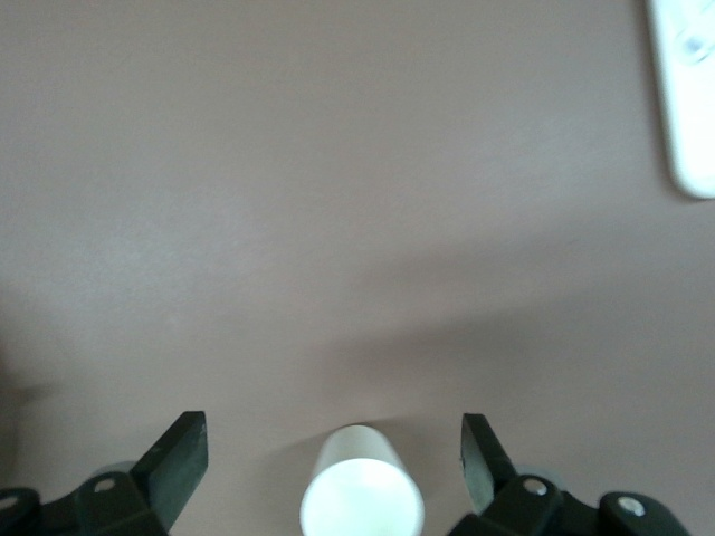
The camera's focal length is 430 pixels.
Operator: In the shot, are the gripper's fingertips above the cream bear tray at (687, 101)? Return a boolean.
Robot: False
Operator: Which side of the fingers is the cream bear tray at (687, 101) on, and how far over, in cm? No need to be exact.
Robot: right: 29
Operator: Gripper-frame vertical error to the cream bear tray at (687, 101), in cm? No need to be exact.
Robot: up: 19
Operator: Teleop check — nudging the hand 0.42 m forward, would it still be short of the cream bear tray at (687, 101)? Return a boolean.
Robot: False
